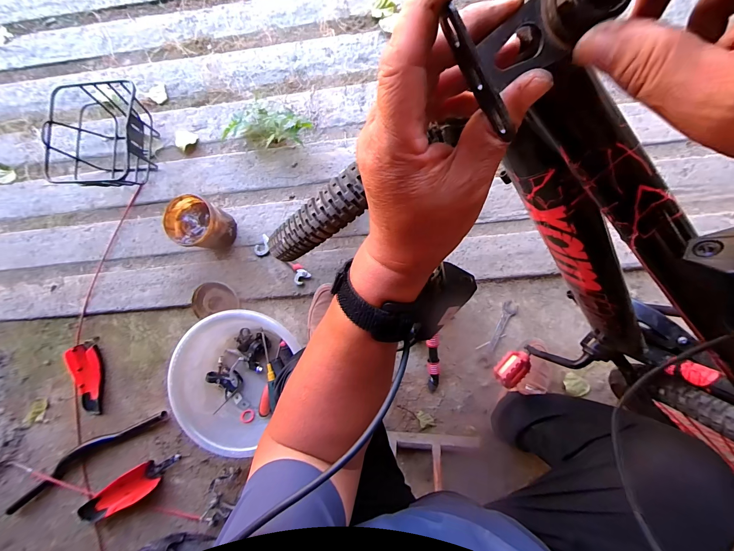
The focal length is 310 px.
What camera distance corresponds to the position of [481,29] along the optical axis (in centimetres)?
14.6

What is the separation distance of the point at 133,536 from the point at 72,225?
0.97 m

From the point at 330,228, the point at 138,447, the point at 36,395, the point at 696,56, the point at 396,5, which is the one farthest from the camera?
the point at 36,395

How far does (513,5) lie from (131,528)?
1395 millimetres

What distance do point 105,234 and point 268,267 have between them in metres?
0.55

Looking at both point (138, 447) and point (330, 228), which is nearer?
point (330, 228)

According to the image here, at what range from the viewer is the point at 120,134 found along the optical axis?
932 mm

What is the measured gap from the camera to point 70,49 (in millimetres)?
901

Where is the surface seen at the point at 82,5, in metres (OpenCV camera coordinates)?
(-0.825, -0.783, 0.895)

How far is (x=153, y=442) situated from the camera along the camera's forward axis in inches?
36.21

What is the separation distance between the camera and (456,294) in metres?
0.25

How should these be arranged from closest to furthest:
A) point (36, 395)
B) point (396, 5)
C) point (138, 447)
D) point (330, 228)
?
point (330, 228) → point (396, 5) → point (138, 447) → point (36, 395)

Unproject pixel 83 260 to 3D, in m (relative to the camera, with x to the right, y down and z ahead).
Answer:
(-0.941, -0.048, 1.022)

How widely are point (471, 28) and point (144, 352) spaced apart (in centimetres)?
118.1

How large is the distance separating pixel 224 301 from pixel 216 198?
30.2 centimetres

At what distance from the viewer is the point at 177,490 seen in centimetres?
91.4

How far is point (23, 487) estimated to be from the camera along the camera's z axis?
0.98 m

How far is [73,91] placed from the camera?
913 millimetres

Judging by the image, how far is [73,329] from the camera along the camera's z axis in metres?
1.03

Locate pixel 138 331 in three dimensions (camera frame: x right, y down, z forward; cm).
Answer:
(-72.6, 17.7, 97.9)

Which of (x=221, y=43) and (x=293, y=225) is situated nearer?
(x=293, y=225)

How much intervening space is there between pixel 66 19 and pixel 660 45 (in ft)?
4.64

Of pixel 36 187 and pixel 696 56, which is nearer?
pixel 696 56
